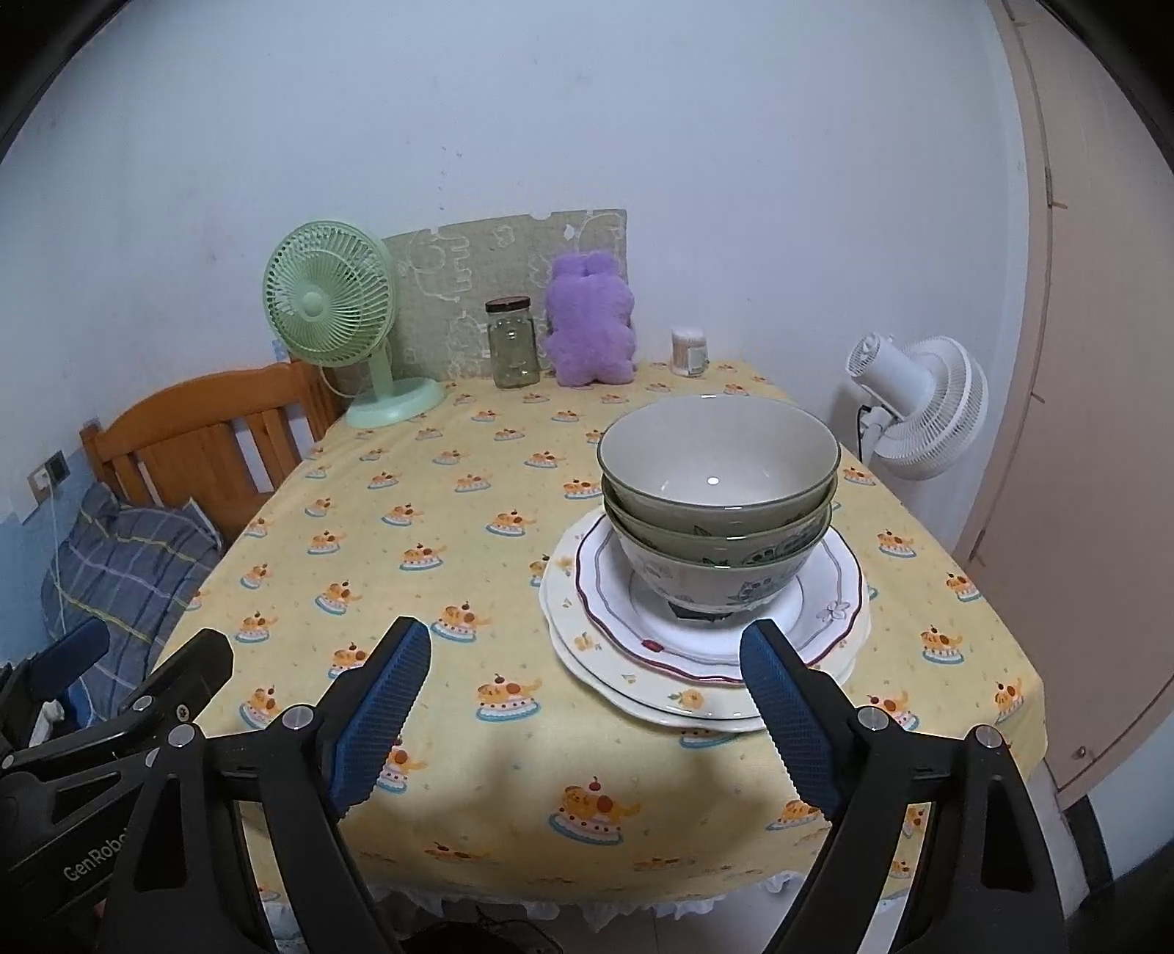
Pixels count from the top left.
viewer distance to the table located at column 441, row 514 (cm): 41.7
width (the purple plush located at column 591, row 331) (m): 0.131
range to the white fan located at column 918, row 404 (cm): 62.4
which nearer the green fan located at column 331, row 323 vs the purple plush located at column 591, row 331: green fan
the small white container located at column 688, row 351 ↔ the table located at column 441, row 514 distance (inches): 18.7
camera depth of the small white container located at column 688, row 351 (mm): 680
